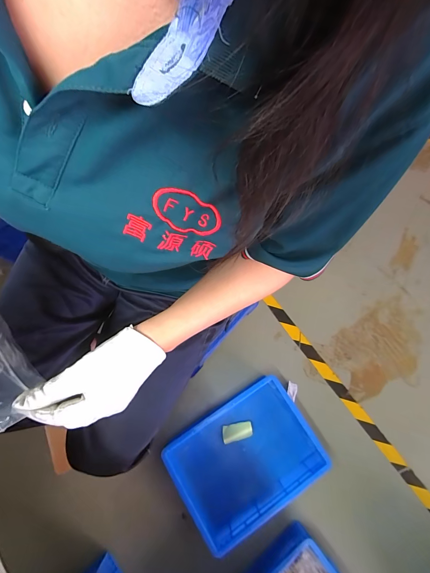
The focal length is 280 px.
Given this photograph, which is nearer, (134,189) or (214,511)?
(134,189)

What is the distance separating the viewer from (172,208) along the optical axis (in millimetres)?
186

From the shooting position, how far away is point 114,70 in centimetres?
12.6

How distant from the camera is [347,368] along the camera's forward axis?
0.95m

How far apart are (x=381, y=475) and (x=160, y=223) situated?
3.479ft

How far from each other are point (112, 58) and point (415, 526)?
1.22 m

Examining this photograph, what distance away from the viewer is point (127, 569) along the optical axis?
2.491 ft

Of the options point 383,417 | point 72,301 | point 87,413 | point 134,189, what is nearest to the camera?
point 134,189

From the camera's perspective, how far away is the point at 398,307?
0.99 metres

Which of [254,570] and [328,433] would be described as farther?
[328,433]

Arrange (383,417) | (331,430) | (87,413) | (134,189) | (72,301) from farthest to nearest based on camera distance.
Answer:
(383,417), (331,430), (72,301), (87,413), (134,189)

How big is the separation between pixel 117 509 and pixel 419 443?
1244mm

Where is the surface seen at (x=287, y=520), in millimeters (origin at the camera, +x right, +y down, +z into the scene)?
(208, 667, 792)

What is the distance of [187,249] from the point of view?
0.22 m

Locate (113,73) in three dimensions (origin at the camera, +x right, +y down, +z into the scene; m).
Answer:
(-0.046, -0.097, 0.126)

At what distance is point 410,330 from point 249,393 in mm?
596

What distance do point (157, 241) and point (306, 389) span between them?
2.916ft

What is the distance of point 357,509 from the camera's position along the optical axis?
0.87 metres

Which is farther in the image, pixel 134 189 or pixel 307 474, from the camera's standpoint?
pixel 307 474

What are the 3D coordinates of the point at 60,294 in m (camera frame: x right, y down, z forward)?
(-0.225, 0.012, 0.404)

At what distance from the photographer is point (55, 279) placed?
39.7 centimetres

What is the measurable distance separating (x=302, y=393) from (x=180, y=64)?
3.170ft

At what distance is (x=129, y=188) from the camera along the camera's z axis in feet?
0.59
